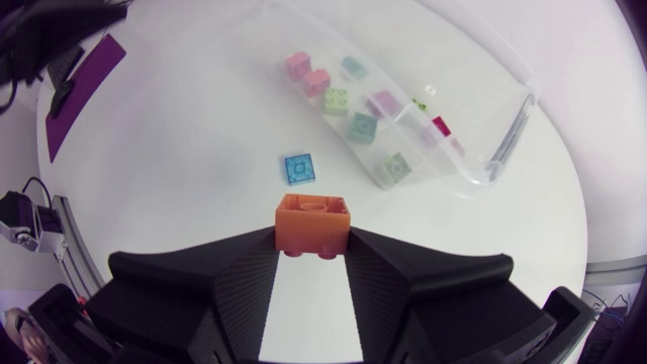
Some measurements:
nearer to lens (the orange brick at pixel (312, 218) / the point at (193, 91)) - the orange brick at pixel (312, 218)
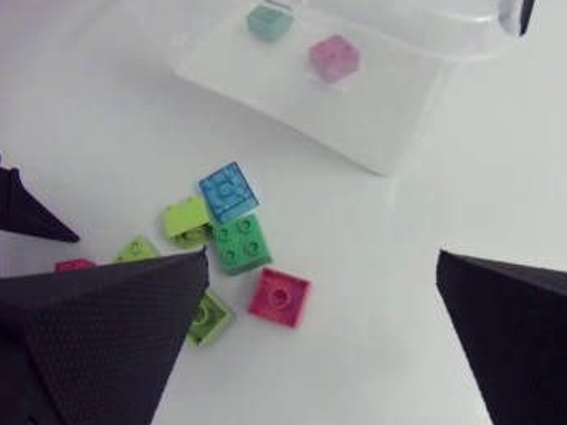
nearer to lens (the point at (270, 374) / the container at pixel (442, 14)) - the container at pixel (442, 14)
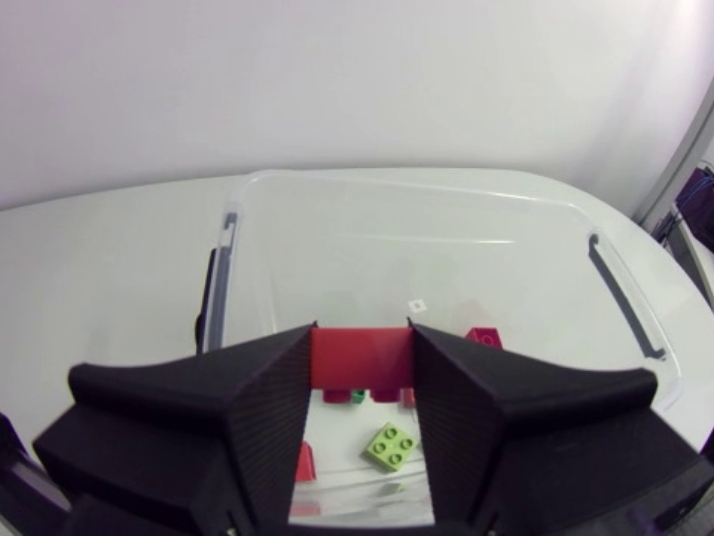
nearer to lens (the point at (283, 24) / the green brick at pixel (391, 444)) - the green brick at pixel (391, 444)
